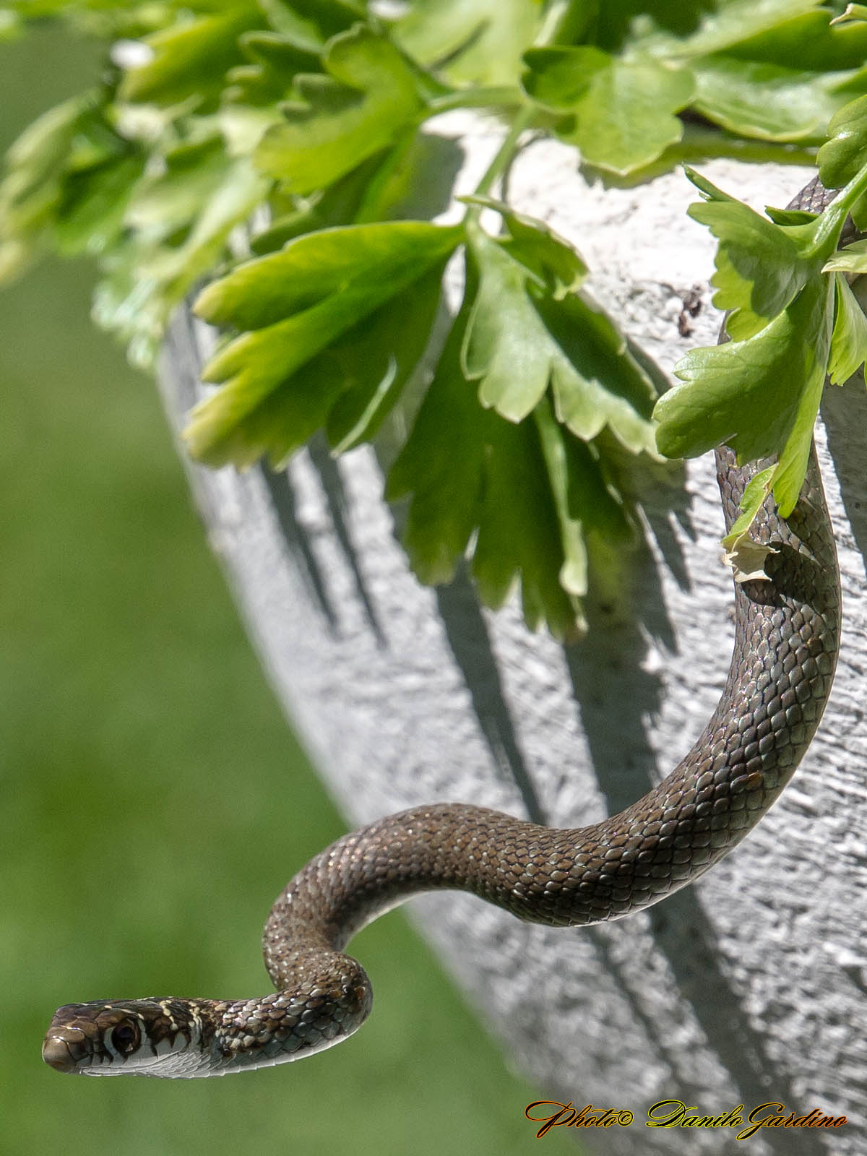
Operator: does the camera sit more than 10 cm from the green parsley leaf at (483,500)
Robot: Yep
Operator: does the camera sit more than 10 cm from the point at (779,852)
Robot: Yep
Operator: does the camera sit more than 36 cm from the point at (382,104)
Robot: Nope
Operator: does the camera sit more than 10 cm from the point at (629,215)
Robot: Yep
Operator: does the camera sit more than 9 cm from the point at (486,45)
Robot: Yep
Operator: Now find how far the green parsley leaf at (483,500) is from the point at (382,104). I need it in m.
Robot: 0.041
